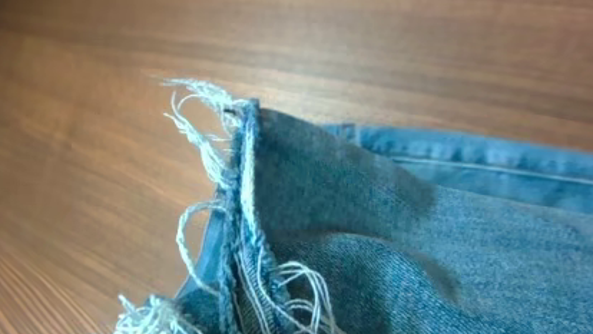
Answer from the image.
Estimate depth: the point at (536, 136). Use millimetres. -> 281
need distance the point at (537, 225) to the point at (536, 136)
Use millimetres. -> 54
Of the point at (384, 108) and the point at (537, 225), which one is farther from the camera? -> point at (384, 108)
